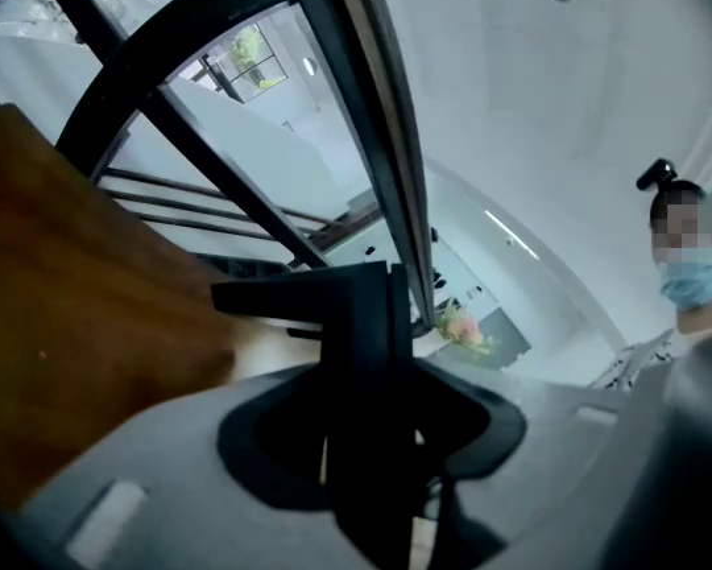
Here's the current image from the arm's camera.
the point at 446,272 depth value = 4138 mm
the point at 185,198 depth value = 1256 mm
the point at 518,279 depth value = 3126 mm
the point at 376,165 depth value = 290 mm
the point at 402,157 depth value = 276 mm
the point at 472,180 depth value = 2013 mm
